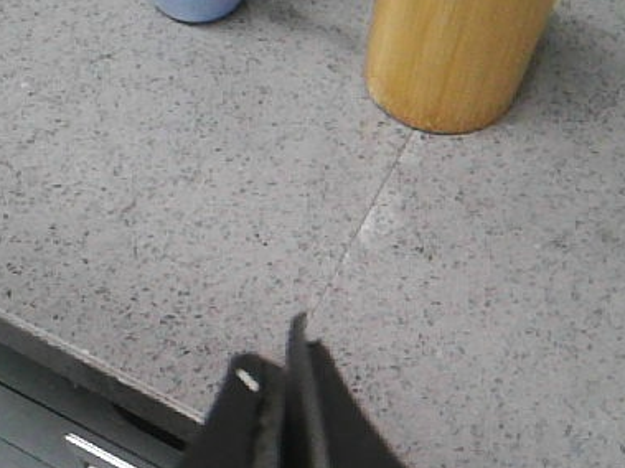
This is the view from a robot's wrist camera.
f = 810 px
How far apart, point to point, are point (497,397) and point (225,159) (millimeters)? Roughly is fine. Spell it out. One hundred sixty-seven millimetres
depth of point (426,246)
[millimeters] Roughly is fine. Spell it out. Three hundred seventy-seven millimetres
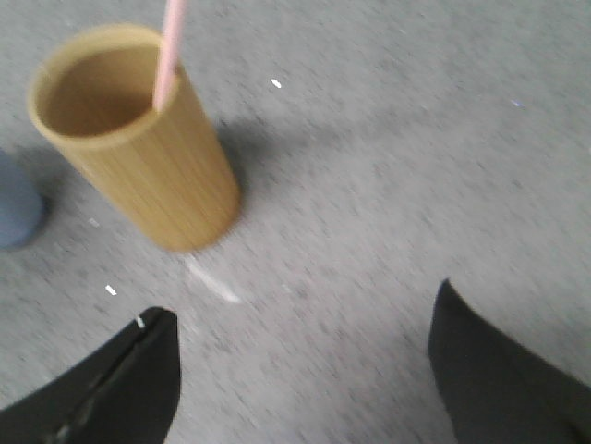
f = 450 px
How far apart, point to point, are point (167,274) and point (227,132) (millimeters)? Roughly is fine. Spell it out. One hundred twenty-nine millimetres
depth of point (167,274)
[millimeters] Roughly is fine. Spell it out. Three hundred thirty millimetres
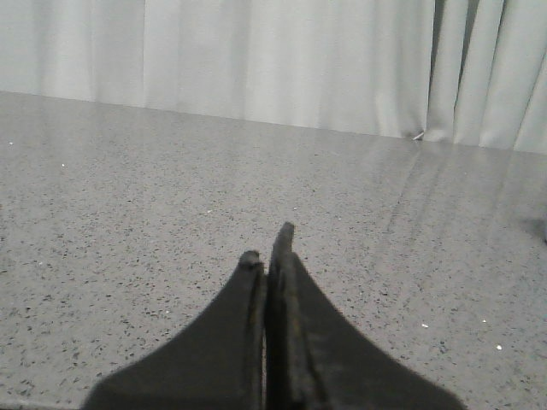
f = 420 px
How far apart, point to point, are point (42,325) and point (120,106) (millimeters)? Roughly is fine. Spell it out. Six hundred millimetres
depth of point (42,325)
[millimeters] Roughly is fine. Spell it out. Two hundred twenty-eight millimetres
